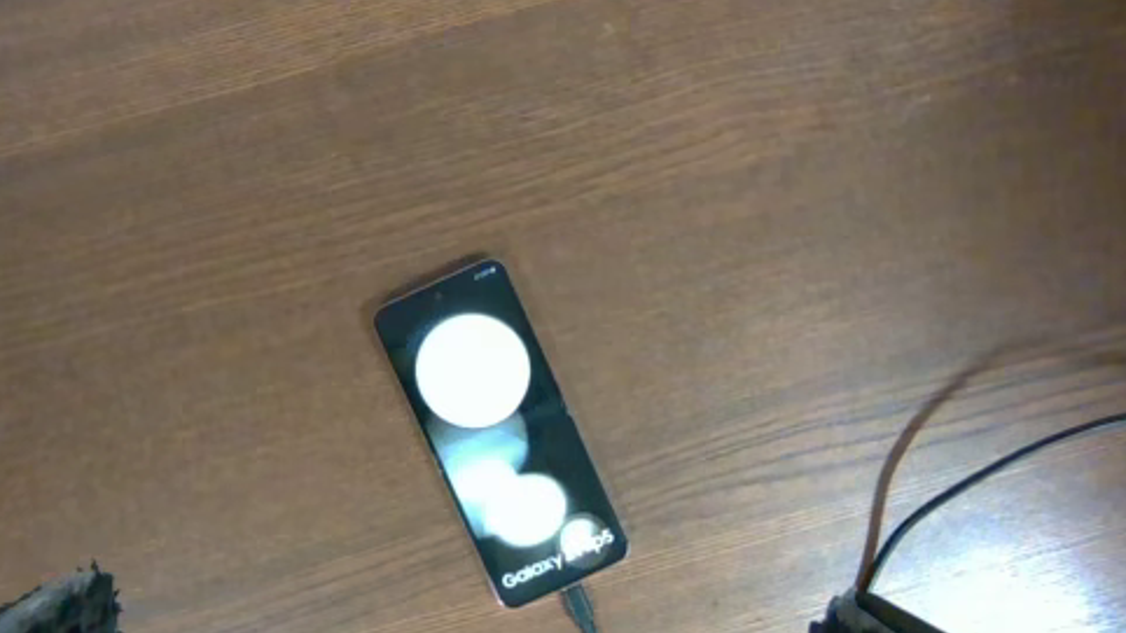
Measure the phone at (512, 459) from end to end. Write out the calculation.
Actual size ≈ 16.8 cm
Opposite edges: (432, 281), (569, 585)
Size in the image = √((569 − 432)² + (585 − 281)²) = 333 px
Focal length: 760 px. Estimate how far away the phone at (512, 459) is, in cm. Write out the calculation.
Depth = focal length × actual size ÷ size in the image = 760 × 16.8 ÷ 333 = 38.3 cm
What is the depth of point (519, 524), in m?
0.379
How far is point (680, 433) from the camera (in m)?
0.386
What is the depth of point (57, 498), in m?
0.384
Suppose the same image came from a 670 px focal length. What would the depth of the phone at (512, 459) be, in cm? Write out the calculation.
Depth = focal length × actual size ÷ size in the image = 670 × 16.8 ÷ 333 = 33.8 cm
